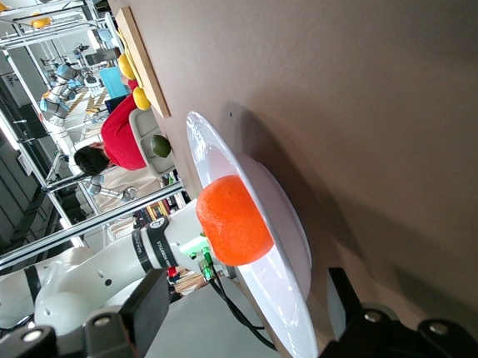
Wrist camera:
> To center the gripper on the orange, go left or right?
Left.
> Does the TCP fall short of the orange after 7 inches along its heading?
No.
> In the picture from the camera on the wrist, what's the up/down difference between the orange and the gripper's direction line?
Up 0.3 inches.
